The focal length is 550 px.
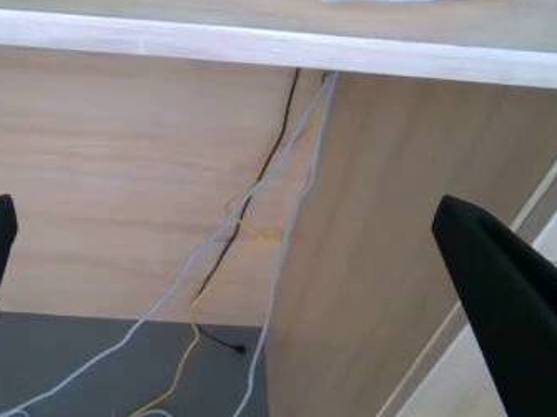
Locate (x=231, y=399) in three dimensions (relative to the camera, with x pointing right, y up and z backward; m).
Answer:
(-0.100, -0.404, -1.135)

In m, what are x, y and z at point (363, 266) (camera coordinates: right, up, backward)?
(0.099, -0.072, -0.691)

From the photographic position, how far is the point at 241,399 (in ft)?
3.74

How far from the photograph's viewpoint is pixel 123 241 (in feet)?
3.44

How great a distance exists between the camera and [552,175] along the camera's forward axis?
1.265 ft

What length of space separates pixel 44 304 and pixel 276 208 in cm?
59.7

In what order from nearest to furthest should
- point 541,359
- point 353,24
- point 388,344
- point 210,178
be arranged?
1. point 541,359
2. point 353,24
3. point 388,344
4. point 210,178

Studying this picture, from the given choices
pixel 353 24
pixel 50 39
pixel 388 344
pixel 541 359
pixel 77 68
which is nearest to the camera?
pixel 541 359

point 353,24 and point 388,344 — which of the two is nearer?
point 353,24

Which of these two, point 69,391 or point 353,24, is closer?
point 353,24

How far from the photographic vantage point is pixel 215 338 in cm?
121.5

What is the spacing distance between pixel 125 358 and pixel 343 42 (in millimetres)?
1057

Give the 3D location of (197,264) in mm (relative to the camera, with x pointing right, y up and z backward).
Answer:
(-169, -117, -1104)

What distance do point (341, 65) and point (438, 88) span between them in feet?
1.09

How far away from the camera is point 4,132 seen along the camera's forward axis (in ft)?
2.81

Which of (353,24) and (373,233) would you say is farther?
(373,233)

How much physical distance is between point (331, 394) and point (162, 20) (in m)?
0.65

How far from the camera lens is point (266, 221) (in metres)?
1.02

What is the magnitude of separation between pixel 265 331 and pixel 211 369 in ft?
0.48

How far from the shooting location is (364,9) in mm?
284

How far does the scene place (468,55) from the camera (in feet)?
0.80

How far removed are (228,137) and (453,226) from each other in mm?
786

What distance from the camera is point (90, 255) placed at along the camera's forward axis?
107.2 cm
